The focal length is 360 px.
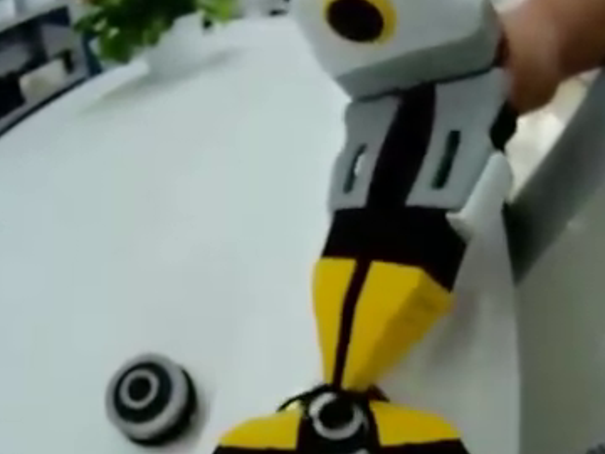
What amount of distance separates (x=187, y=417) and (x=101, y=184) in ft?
0.974

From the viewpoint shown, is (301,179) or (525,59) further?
(301,179)

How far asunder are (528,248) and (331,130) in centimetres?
21.7

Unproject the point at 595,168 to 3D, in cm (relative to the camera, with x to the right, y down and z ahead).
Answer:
(17.7, -3.9, 16.3)

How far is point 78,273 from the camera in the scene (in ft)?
0.760

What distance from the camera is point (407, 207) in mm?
121

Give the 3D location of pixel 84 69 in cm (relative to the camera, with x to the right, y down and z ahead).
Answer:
(-151.1, -109.3, 196.8)

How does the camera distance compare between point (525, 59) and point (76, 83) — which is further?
point (76, 83)

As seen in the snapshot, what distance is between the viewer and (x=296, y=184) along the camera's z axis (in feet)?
0.905

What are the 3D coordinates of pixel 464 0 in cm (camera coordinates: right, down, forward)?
(5.6, -8.2, 10.0)

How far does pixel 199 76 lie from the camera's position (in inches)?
25.65

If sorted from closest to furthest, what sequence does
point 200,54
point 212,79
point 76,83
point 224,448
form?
point 224,448 < point 212,79 < point 200,54 < point 76,83

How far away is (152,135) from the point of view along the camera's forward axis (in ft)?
1.388

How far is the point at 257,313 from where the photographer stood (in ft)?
0.601

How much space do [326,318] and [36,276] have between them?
10.16 inches

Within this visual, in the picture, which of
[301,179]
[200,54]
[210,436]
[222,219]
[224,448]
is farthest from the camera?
[200,54]

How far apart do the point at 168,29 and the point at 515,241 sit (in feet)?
2.330

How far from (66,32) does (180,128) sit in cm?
258.9

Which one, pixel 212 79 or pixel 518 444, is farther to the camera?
pixel 212 79

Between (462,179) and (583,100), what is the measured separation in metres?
0.152

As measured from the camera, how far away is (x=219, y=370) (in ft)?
0.522

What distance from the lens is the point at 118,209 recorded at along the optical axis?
0.291m

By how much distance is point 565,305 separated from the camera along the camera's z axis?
165 mm
